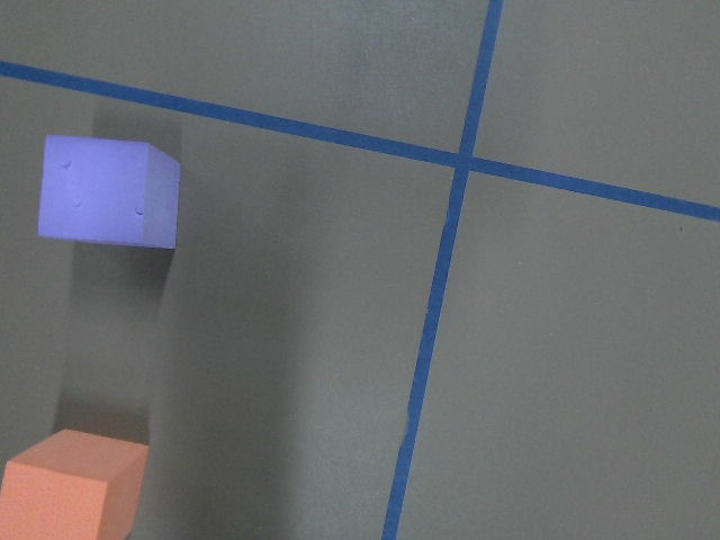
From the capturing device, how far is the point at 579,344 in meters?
0.373

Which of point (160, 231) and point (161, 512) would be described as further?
point (161, 512)

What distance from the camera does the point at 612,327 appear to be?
0.374 m

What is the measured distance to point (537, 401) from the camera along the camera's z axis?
37.2 centimetres

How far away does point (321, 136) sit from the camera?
0.369m

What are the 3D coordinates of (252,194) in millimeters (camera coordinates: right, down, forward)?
(-76, -52, 367)

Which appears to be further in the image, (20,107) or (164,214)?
(20,107)

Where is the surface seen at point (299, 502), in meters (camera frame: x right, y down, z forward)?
(-0.043, 0.166, 0.368)

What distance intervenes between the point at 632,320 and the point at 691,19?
223 mm

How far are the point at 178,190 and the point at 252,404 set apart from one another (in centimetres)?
15.9

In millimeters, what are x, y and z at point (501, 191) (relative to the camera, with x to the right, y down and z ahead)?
(101, -55, 372)

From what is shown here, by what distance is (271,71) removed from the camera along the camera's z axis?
14.49 inches

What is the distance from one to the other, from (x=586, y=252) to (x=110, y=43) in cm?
37.0

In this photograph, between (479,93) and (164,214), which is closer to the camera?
(164,214)

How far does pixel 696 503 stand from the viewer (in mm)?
375

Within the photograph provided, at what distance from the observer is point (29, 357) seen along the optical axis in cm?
36.3

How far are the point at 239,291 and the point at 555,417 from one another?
0.243 m

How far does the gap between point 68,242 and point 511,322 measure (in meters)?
0.319

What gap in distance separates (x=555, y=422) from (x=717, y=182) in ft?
0.690

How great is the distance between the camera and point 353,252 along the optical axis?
36.9 cm

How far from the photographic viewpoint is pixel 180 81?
367mm
